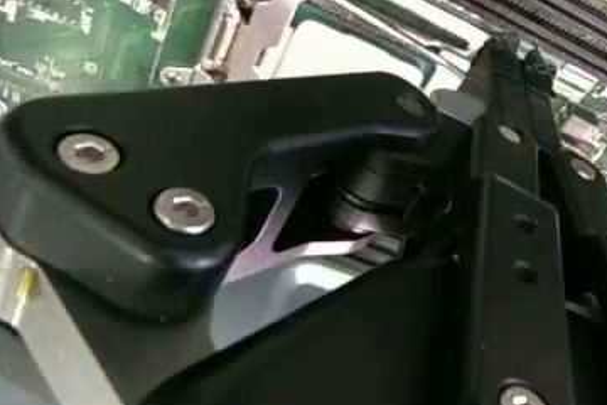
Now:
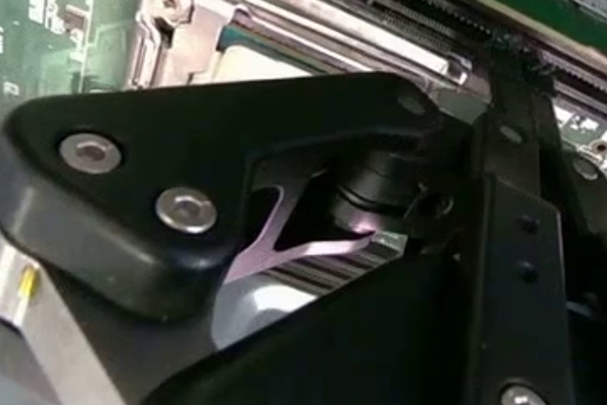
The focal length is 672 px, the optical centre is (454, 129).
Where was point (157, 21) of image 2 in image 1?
[238, 0]
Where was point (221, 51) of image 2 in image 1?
[294, 27]
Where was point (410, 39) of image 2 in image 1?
[459, 15]
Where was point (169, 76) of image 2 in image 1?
[243, 52]
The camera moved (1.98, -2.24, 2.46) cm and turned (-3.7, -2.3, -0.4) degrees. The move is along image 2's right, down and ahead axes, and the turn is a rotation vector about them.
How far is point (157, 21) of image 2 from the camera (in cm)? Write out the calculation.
In image 1: (238, 0)
Lens distortion: small
Without the rotation = (238, 0) rotated by (3.7, 2.3, 0.4) degrees = (266, -45)
Shift in x = 266 - 157 = 109 px
Pixels from centre = 266 - 454 = -188 px
Depth = (focal length * move right - pixels from centre * move ahead) / shift = (672 * 1.98 - (-188) * 2.46) / 109 = (1330.56 - (-462.48)) / 109 = 1793.04 / 109 = 16.4 cm
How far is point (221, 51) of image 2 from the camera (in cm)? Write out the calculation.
In image 1: (294, 27)
Lens distortion: small
Without the rotation = (294, 27) rotated by (3.7, 2.3, 0.4) degrees = (321, -18)
Shift in x = 321 - 221 = 100 px
Pixels from centre = 321 - 454 = -133 px
Depth = (focal length * move right - pixels from centre * move ahead) / shift = (672 * 1.98 - (-133) * 2.46) / 100 = (1330.56 - (-327.18)) / 100 = 1657.74 / 100 = 16.6 cm
